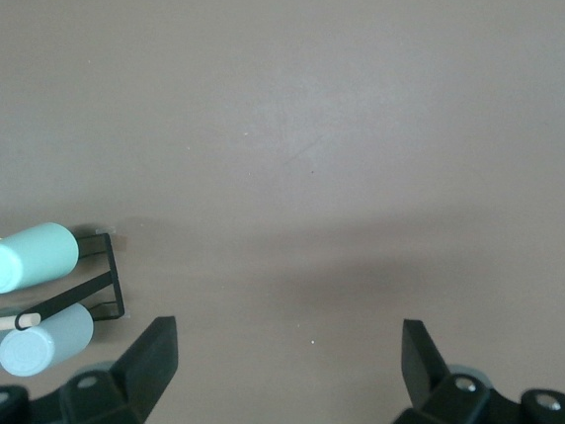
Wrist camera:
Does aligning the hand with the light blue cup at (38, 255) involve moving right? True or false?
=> False.
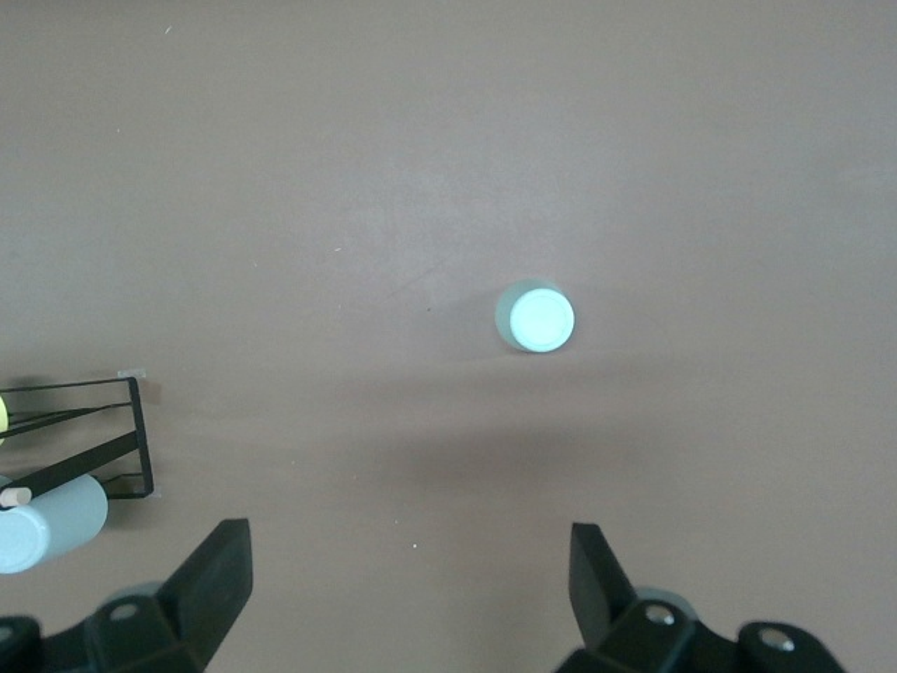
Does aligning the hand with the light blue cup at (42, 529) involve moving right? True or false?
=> False.
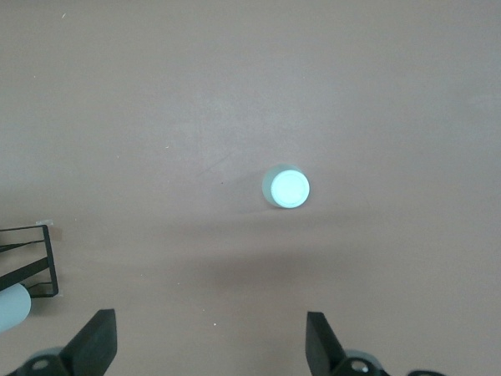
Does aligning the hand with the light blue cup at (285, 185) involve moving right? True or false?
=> True.
